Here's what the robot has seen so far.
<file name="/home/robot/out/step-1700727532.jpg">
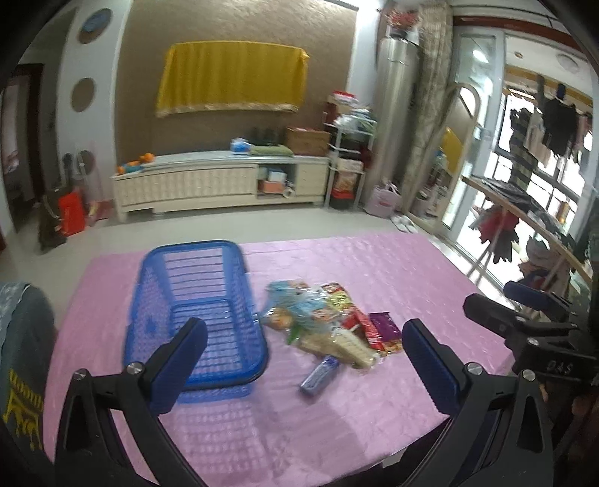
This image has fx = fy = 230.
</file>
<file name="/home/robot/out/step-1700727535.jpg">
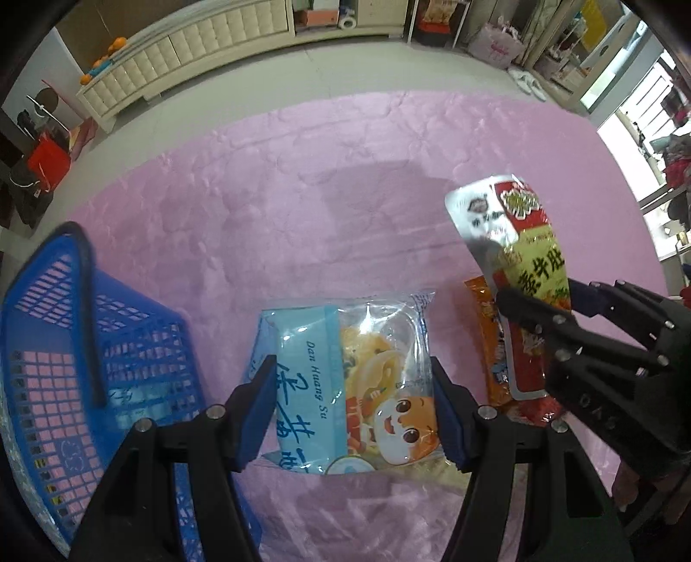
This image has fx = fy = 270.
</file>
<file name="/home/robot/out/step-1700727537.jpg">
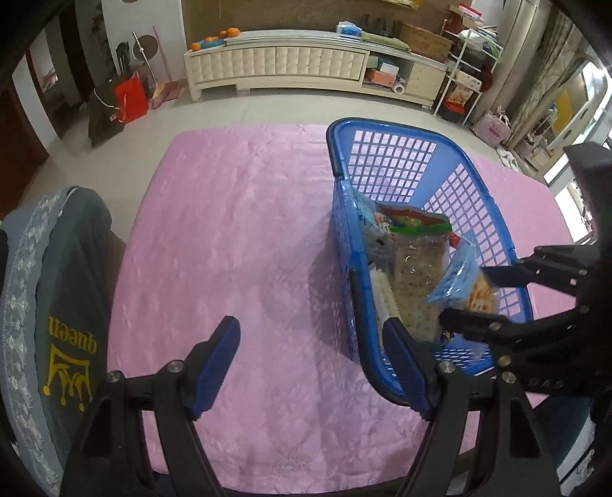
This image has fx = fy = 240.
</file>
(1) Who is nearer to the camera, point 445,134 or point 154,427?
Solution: point 154,427
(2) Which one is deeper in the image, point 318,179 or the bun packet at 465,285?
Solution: point 318,179
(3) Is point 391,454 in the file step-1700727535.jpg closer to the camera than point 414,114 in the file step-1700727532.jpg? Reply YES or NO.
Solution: YES
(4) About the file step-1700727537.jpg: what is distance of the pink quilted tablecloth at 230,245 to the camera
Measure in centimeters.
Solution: 27.5 cm
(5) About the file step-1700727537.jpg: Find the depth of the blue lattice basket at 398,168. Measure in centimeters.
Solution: 26.8 cm
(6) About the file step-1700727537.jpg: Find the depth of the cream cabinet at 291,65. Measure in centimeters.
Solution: 104.6 cm
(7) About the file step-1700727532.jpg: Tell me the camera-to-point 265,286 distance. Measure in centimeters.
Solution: 48.1 cm
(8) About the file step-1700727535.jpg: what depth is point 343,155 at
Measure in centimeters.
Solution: 21.4 cm
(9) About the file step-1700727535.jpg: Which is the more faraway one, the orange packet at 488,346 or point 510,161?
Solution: point 510,161
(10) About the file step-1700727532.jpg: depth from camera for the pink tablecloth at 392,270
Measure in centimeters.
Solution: 59.1 cm
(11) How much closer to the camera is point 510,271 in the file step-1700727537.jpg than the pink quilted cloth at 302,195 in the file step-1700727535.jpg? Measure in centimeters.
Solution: 7.6 cm
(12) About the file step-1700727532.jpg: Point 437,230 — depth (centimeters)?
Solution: 182.3 cm
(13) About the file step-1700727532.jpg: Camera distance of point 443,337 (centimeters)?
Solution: 40.7 cm
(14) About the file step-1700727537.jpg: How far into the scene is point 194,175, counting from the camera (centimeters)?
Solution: 32.0 cm
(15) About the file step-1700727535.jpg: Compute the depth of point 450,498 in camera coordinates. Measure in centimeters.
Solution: 15.3 cm
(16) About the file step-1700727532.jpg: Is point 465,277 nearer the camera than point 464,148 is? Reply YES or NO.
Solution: YES
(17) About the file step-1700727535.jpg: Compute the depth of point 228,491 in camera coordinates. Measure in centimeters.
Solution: 4.3 cm
